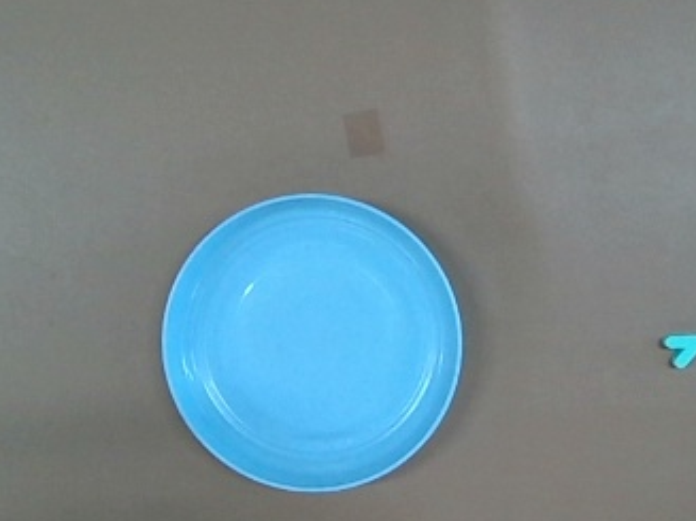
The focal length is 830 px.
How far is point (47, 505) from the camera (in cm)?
58.0
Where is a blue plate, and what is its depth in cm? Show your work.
Pixel: (311, 343)
Opposite edges: (162, 343), (462, 343)
Span in pixels = 462 − 162 = 300 px
Actual span ≈ 19.9 cm
Depth = focal length × actual span / span in pixels = 830 × 19.9 / 300 = 55.1 cm
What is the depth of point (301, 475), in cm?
55.8
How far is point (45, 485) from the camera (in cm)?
57.9
